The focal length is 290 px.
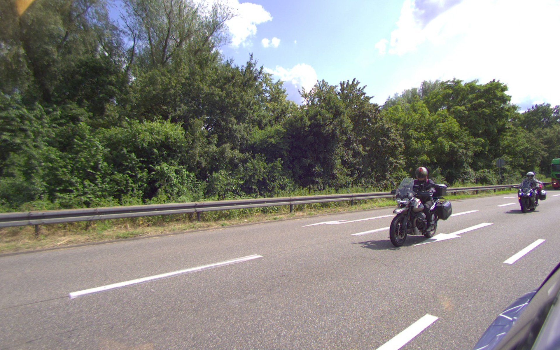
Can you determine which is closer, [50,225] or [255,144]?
[50,225]

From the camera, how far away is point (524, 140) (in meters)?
37.9

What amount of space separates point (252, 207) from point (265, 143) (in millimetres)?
6506

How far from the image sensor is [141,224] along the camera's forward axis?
29.6ft

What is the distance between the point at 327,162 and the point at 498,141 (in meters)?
40.0

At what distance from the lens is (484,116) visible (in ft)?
125

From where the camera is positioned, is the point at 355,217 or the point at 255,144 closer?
the point at 355,217

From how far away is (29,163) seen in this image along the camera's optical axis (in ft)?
38.3

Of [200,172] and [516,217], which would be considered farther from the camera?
[200,172]

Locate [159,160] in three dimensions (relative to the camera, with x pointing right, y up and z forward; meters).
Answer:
(-5.05, 0.47, 12.58)

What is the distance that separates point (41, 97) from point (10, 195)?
13.4 metres

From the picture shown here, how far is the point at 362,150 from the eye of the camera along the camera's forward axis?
66.8ft

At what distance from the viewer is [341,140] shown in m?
20.2

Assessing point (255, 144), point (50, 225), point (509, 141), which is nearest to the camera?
point (50, 225)

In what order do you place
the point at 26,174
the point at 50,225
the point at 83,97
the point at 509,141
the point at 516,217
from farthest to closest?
the point at 509,141
the point at 83,97
the point at 26,174
the point at 516,217
the point at 50,225

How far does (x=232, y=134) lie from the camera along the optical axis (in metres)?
17.0

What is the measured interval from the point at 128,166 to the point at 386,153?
20083mm

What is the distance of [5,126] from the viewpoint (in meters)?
16.5

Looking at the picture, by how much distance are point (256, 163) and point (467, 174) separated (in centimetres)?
2692

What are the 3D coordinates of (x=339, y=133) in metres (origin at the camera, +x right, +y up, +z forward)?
(4.04, 2.34, 18.32)

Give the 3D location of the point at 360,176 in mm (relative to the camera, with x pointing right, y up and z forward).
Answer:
(5921, -301, 20329)

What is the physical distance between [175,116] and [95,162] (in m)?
8.98

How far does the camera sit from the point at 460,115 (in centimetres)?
3481
